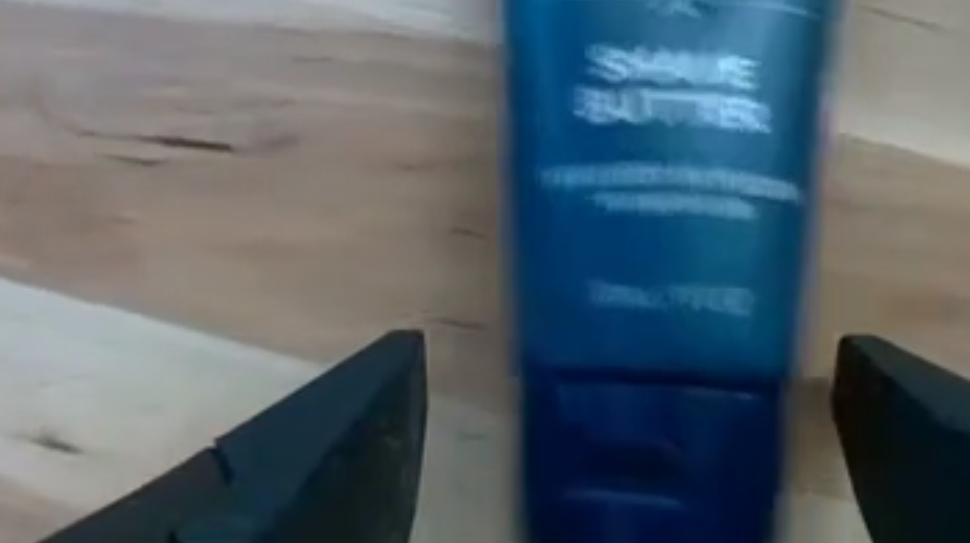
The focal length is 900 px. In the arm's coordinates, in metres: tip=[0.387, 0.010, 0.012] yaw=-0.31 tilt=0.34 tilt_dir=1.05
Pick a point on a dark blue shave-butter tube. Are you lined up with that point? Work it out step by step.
Dark blue shave-butter tube: pixel (658, 128)
Where the gripper would land: (629, 374)
Gap right in the picture ≈ -0.001 m
Gap up in the picture ≈ 0.028 m
Picture right, in the arm's axes = (cos(yaw), sin(yaw)) = (cos(-0.31), sin(-0.31)) = (0.952, -0.305)
Picture up, in the arm's axes = (-sin(yaw), cos(yaw)) = (0.305, 0.952)
Move = gap right * picture right + gap up * picture up = -0.001 * (0.952, -0.305) + 0.028 * (0.305, 0.952) = (0.008, 0.027) m
Target = tip + move = (0.387, 0.010) + (0.008, 0.027) = (0.395, 0.037) m
Distance to move = sqrt(0.008^2 + 0.027^2) = 0.028 m
Lined up (within 0.02 m)? 0.028 >= 0.02, so no
